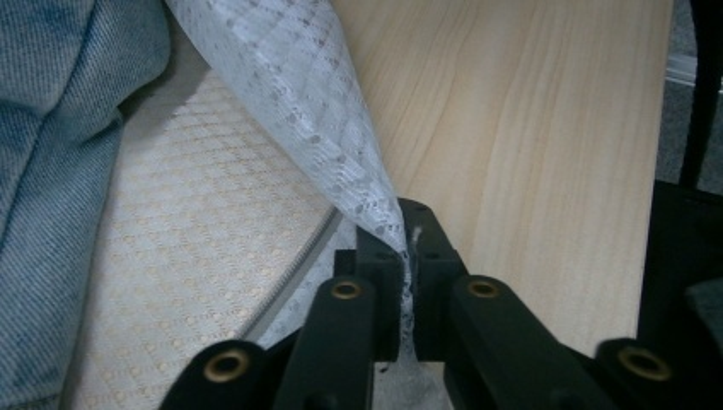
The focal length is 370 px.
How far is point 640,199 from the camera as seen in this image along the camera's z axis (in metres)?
0.118

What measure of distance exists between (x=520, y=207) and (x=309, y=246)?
0.068 m

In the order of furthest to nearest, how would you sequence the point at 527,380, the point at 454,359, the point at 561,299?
the point at 561,299
the point at 454,359
the point at 527,380

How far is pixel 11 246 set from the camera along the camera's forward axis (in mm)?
116

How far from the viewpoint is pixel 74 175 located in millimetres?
126

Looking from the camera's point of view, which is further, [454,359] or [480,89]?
[480,89]

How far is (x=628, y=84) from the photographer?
134 mm

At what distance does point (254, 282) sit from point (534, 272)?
0.278 ft

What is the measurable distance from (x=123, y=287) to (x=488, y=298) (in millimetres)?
109

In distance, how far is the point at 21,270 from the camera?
11.3cm

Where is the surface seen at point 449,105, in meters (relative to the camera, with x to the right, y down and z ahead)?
(0.031, -0.036, 0.132)

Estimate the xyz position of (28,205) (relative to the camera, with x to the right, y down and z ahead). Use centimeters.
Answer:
(-11.0, 0.0, 12.1)

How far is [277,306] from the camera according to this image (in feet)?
0.344

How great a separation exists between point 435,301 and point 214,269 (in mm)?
74

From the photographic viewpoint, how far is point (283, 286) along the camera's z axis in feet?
0.364

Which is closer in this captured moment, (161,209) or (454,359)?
(454,359)

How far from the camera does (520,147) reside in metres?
0.125

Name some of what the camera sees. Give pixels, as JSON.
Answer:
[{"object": "mesh", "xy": [282, 77]}]
